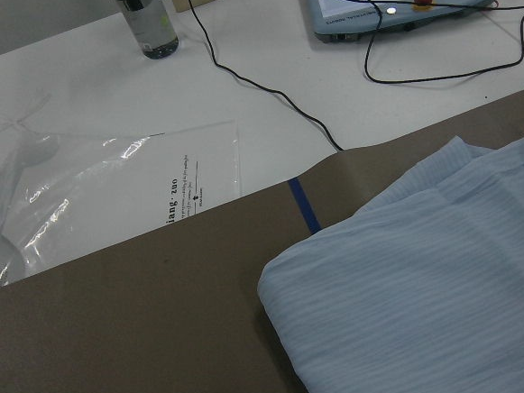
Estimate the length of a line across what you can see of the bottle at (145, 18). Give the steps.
Real size ≈ 6.7 cm
Edge pixels: (130, 26), (165, 9)
Size in pixels = sqrt((165 - 130)^2 + (26 - 9)^2) = 39 px
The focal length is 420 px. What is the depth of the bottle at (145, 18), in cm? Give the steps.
Distance from the camera = focal length * real size / size in pixels = 420 * 6.7 / 39 = 72.2 cm
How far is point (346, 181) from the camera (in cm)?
38.8
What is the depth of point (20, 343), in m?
0.352
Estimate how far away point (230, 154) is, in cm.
58.2
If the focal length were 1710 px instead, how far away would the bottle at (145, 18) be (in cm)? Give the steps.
Distance from the camera = focal length * real size / size in pixels = 1710 * 6.7 / 39 = 293.8 cm
